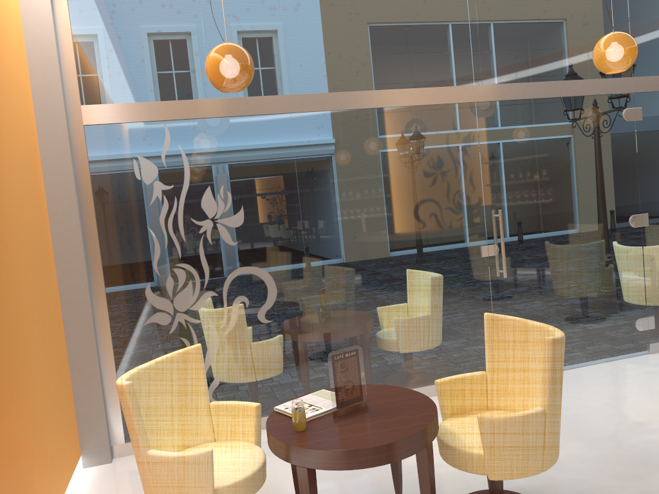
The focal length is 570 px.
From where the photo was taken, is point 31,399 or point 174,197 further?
point 174,197

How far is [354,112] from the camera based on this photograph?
467 centimetres

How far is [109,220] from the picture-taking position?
13.9 ft

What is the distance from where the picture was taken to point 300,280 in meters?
4.62

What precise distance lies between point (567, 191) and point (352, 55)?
7.60 ft

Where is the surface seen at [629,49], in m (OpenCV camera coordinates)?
(2.12, -1.39, 4.03)

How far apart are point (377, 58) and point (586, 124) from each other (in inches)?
81.7

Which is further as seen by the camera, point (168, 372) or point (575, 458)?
point (575, 458)

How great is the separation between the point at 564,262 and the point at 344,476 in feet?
9.54

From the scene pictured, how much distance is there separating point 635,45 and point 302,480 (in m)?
3.69

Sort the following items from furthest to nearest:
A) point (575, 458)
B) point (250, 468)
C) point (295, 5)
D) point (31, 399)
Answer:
point (295, 5) → point (575, 458) → point (31, 399) → point (250, 468)

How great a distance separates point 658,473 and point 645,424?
0.74 m

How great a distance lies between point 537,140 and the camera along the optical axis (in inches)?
201

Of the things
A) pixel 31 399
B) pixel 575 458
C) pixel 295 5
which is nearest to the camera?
pixel 31 399

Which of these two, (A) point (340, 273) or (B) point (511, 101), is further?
(B) point (511, 101)

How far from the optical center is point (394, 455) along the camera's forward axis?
2519 mm

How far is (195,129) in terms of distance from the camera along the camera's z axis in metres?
4.36

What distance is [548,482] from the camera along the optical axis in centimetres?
335

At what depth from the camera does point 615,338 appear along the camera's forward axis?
5414mm

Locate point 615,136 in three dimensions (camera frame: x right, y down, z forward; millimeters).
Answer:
(2661, -1033, 5308)

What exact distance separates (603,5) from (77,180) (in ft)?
15.7

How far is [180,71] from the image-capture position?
4318 mm

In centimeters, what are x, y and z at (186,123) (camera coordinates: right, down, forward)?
(-109, -94, 435)
